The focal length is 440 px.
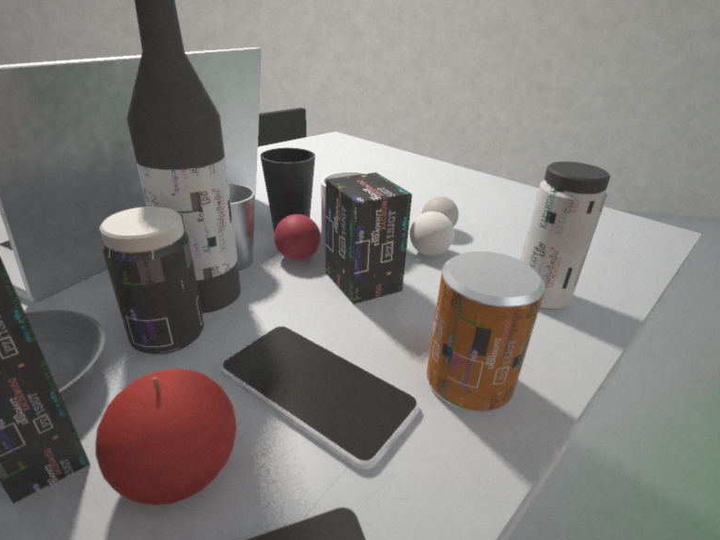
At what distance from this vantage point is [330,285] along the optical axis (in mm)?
505

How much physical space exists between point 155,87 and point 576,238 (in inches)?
15.65

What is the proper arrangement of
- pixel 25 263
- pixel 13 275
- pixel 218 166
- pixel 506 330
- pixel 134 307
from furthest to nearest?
pixel 13 275 → pixel 25 263 → pixel 218 166 → pixel 134 307 → pixel 506 330

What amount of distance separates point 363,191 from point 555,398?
0.255m

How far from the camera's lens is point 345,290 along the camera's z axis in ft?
1.590

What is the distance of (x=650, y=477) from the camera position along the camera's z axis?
128.2 centimetres

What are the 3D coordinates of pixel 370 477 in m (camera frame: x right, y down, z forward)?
(0.007, 0.141, 0.299)

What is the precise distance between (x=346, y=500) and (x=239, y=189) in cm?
36.7

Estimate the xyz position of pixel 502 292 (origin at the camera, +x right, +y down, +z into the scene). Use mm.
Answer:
(97, 16, 301)

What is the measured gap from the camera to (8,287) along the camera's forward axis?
0.225m

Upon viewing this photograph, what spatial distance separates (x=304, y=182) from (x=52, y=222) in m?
0.273

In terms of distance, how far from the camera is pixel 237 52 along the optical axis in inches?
22.14

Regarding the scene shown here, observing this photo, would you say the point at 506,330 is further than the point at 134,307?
No

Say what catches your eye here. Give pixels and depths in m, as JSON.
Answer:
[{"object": "ball", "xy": [431, 234], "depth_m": 0.539}, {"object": "box", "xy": [366, 235], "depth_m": 0.437}, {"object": "jar", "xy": [153, 278], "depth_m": 0.351}]

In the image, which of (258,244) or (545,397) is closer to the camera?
(545,397)

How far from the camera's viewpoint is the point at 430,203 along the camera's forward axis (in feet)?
2.005

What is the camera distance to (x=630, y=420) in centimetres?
146.3

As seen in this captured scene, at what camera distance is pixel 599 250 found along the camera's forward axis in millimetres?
606
